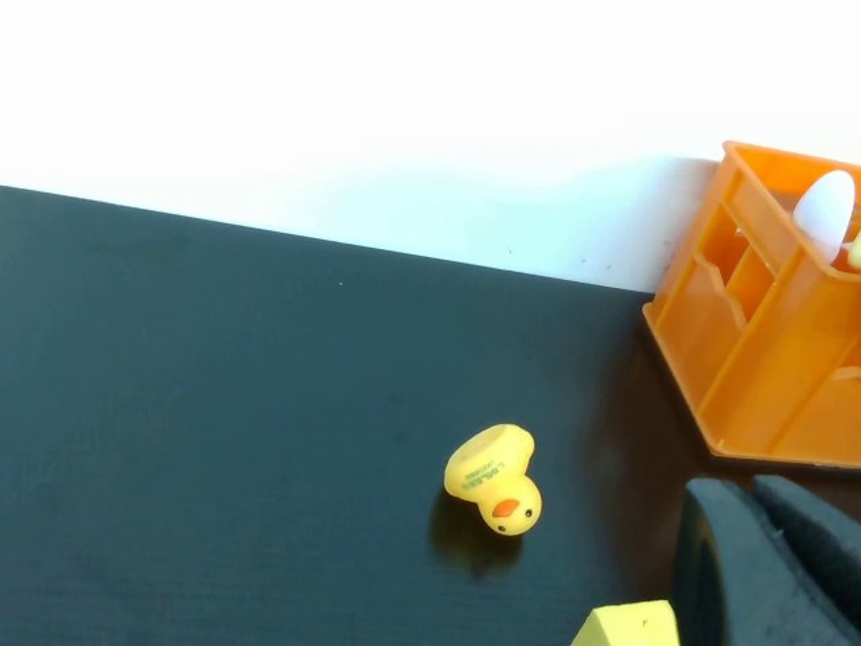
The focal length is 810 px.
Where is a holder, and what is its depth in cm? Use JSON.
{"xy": [768, 350], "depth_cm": 43.6}
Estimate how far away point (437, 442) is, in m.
0.44
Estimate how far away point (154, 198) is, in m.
0.55
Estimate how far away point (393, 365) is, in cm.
48.4
